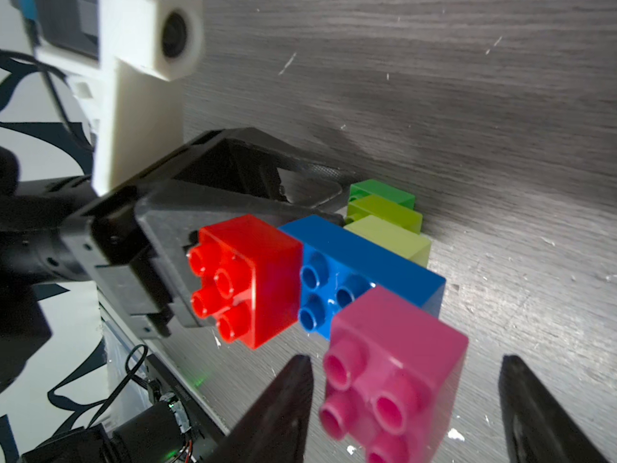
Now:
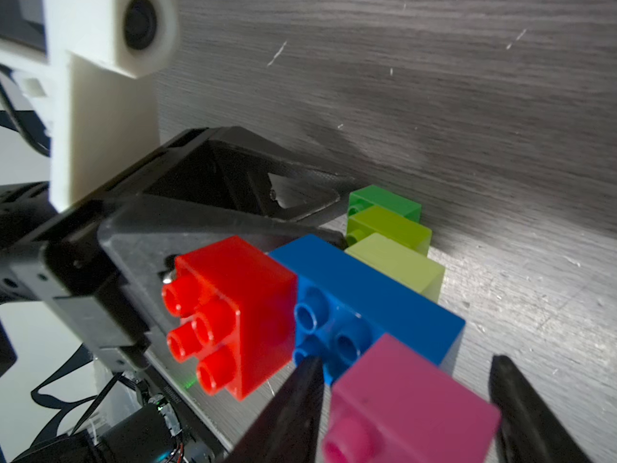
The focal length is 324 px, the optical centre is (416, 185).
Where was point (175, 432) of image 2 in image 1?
[184, 429]
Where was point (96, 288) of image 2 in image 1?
[130, 259]
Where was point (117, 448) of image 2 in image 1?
[129, 442]
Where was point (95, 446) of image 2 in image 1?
[109, 440]
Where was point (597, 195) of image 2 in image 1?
[566, 180]
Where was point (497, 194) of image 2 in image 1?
[481, 183]
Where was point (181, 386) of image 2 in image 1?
[191, 384]
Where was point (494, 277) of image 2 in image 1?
[480, 260]
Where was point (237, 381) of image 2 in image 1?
[251, 334]
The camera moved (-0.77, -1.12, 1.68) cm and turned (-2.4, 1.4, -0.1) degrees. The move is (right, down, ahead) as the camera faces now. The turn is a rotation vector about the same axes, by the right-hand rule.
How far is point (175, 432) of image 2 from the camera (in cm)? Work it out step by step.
Same point in image 1: (184, 429)
Lens distortion: small, but non-square pixels can throw off triangulation
Depth by eye ≈ 39.3 cm
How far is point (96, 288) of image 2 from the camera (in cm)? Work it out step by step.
Same point in image 1: (130, 259)
Lens distortion: small, but non-square pixels can throw off triangulation
Depth by eye ≈ 11.3 cm
